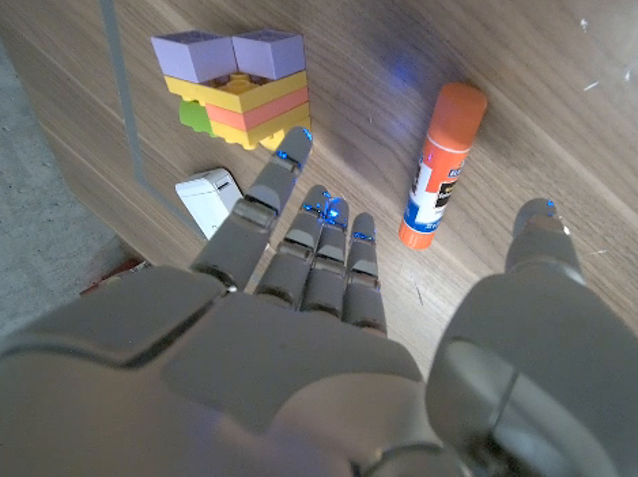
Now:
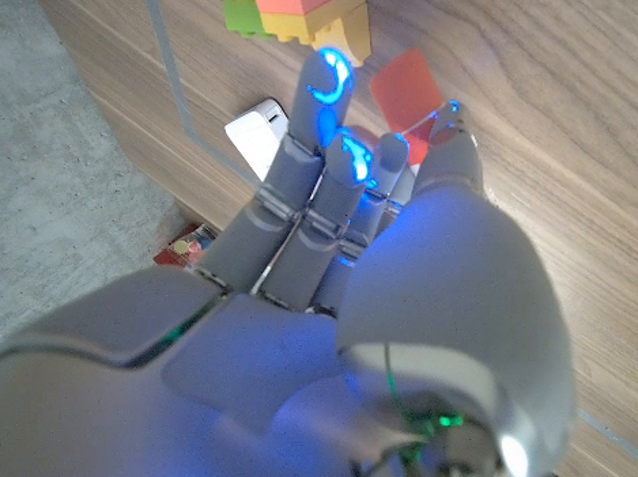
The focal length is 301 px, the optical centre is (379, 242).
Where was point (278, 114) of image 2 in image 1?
[228, 183]
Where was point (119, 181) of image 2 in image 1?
[54, 210]
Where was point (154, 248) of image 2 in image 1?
[83, 281]
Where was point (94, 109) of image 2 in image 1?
[41, 139]
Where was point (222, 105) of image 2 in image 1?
[176, 162]
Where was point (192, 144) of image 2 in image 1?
[142, 189]
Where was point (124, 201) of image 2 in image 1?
[56, 231]
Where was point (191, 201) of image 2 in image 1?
[132, 240]
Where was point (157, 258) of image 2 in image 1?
[84, 293]
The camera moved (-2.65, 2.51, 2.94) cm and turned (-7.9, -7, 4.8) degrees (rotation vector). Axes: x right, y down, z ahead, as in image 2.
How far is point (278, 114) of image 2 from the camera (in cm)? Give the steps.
Match in image 1: (228, 183)
Lens distortion: small, but non-square pixels can throw off triangulation
Estimated depth ~ 29.3 cm
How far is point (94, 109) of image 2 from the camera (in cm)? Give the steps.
Match in image 1: (41, 139)
Lens distortion: small, but non-square pixels can throw off triangulation
Estimated depth ~ 52.3 cm
